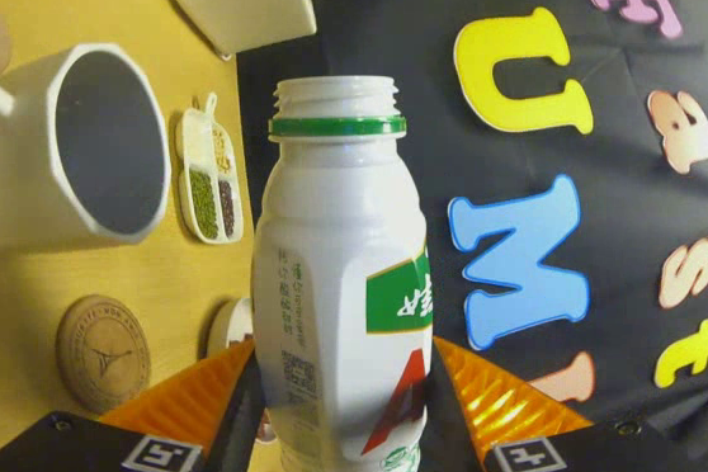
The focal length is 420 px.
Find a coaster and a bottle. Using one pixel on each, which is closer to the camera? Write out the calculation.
Coaster: at (103, 354), depth ≈ 17.7 cm
Bottle: at (339, 237), depth ≈ 9.7 cm
Compare the depths: 9.7 < 17.7
Answer: bottle
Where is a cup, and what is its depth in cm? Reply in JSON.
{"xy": [34, 157], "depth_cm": 8.6}
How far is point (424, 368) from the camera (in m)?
0.112
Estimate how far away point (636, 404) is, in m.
0.738
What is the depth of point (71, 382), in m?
0.146
